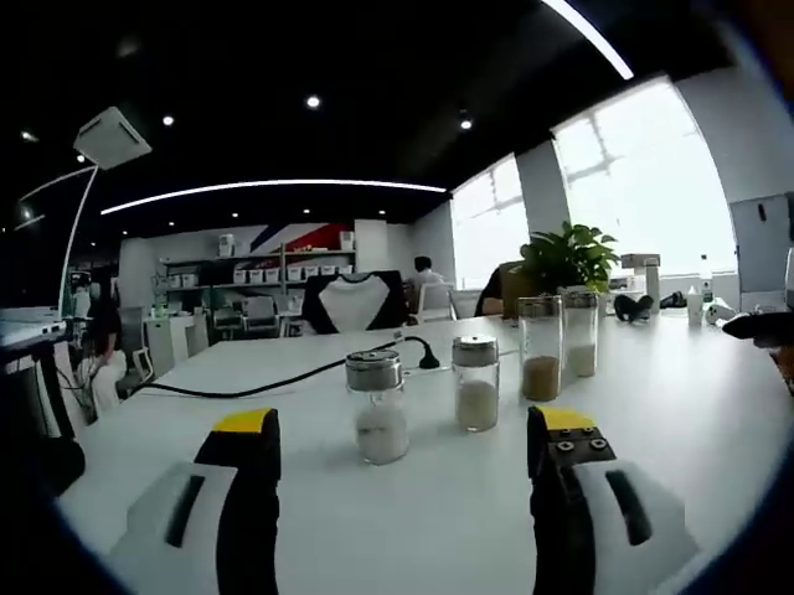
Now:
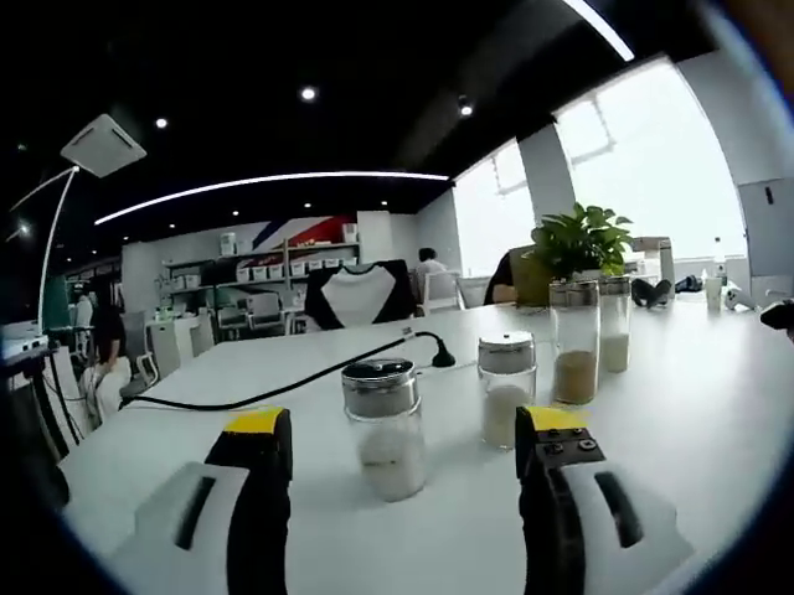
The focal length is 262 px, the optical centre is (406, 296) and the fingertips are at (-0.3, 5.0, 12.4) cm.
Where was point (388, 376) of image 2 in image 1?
[381, 361]
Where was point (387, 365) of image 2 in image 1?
[380, 354]
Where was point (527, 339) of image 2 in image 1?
[491, 340]
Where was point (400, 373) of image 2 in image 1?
[389, 359]
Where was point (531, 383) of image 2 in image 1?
[495, 378]
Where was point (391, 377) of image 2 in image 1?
[383, 362]
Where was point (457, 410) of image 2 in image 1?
[435, 401]
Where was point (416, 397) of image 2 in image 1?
[400, 378]
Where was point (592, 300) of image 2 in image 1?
[554, 312]
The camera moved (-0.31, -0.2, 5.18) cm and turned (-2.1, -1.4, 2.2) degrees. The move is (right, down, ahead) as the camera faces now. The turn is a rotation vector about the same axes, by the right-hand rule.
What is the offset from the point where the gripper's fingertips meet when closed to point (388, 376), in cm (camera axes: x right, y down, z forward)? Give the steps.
In image 1: (381, 361)
Lens distortion: too large to triangulate
Depth by eye ≈ 13.1 cm
Right of the camera ≈ -0.9 cm
Down from the camera ≈ 4.2 cm
From the fingertips = (right, down, depth) − fingertips = (-0.9, 4.2, 13.1) − (-0.3, 5.0, 12.4) = (-0.6, -0.8, 0.7) cm
If I closed now, would that point be between the fingertips? maybe
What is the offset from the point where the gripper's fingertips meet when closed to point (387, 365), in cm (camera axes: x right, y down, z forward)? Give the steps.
In image 1: (380, 354)
Lens distortion: small
Corrected for the turn = (380, 354) rotated by (2.1, 1.4, -2.2) degrees = (389, 345)
Parallax in y = 345 − 365 = -20 px
Pixels from centre = 345 − 296 = 49 px
Depth = (focal length × move down − pixels from centre × move ahead) / parallax = (262 × (-0.2) − 49 × 5.18) / (-20) = (-52.4 − 253.82) / (-20) = -306.22 / (-20) = 15.3 cm
Right of the camera = (x − centre x) × depth / focal length = (387 − 406) × 15.3 / 262 = -1.1 cm
Down from the camera = (y − centre y) × depth / focal length = (365 − 296) × 15.3 / 262 = 4.0 cm
From the fingertips = (right, down, depth) − fingertips = (-1.1, 4.0, 15.3) − (-0.3, 5.0, 12.4) = (-0.8, -1.0, 2.9) cm
If I closed now, would that point be between the fingertips? no
